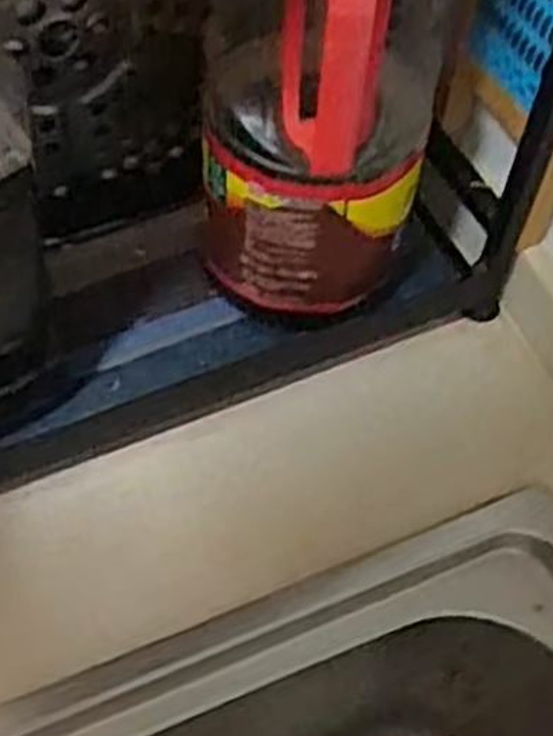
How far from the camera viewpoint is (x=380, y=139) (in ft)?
1.66

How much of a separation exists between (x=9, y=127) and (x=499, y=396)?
32.7 cm

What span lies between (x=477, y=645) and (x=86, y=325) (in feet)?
1.04

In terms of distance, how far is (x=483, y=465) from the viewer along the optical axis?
0.59m

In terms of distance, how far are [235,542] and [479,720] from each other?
0.23 meters

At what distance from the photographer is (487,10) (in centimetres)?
55.7

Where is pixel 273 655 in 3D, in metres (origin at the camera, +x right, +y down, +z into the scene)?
(-0.001, 0.143, 0.531)

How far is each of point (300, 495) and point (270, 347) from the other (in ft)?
0.27

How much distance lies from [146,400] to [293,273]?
0.10m

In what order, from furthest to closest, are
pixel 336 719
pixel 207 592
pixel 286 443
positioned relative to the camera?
pixel 336 719
pixel 286 443
pixel 207 592

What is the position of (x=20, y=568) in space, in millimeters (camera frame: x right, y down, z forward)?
(-131, 102, 539)

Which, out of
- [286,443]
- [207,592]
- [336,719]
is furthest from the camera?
[336,719]

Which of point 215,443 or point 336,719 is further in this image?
point 336,719

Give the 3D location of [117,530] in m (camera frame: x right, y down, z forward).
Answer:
(-0.082, 0.085, 0.551)

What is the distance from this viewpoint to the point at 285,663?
53.4 centimetres

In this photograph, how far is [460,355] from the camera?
0.63 m

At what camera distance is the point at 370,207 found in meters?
0.54

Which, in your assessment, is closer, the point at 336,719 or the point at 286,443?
the point at 286,443

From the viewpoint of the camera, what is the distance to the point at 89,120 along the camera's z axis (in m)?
0.59

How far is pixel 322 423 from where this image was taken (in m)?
0.60

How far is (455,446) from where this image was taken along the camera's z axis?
0.59m

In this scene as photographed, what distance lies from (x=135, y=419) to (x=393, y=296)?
16.3cm
